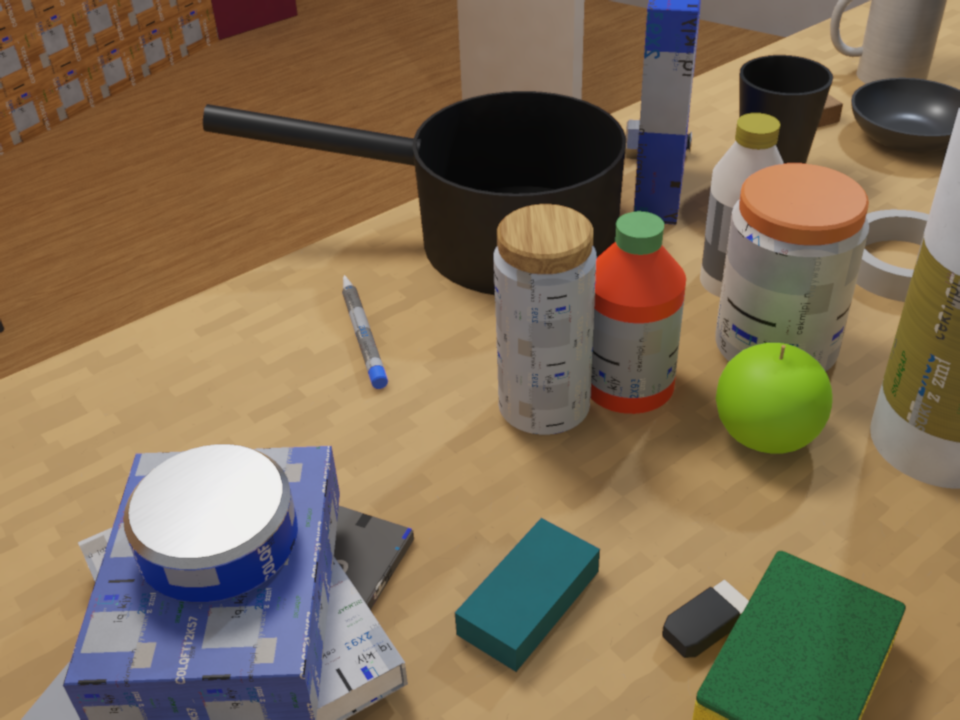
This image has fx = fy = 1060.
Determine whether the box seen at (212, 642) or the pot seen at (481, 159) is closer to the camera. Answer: The box
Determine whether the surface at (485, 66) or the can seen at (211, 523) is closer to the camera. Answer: The can seen at (211, 523)
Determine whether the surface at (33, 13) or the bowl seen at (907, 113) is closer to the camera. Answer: The bowl seen at (907, 113)
